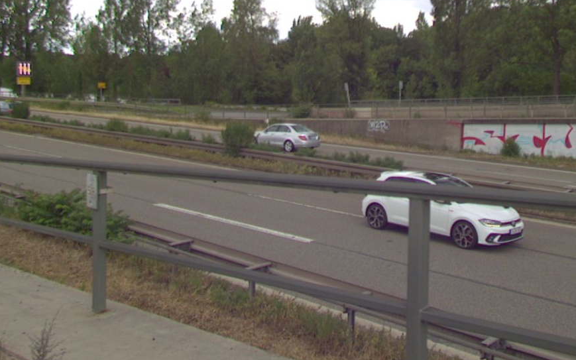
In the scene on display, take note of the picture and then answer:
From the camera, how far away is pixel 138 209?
19.2 meters

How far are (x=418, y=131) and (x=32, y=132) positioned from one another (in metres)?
23.5

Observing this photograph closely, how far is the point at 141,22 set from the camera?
2997 inches

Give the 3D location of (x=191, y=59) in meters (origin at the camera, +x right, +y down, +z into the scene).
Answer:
(-11.57, -14.04, 78.70)

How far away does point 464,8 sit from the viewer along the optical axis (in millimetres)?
49804

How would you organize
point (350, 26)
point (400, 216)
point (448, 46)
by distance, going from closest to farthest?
point (400, 216) < point (448, 46) < point (350, 26)

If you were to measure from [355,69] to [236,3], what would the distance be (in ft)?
63.1

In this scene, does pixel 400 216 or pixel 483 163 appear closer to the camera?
pixel 400 216

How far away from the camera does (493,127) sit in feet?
117

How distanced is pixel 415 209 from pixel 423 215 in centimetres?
24

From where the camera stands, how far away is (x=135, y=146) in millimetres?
32901

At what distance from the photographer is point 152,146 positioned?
107 feet

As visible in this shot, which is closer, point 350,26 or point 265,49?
point 350,26

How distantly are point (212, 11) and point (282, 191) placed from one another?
5721 centimetres

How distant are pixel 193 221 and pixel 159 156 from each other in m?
14.4

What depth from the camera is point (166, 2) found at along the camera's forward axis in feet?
249

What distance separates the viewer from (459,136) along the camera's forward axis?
122 feet

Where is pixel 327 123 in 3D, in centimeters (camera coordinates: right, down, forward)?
(262, -367, 4408)

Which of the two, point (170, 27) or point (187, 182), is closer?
point (187, 182)

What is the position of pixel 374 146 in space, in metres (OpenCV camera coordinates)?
(5.37, -2.05, 40.70)

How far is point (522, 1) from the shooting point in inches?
1568

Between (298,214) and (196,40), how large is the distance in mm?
60374

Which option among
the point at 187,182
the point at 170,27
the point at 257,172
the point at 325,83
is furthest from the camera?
the point at 170,27
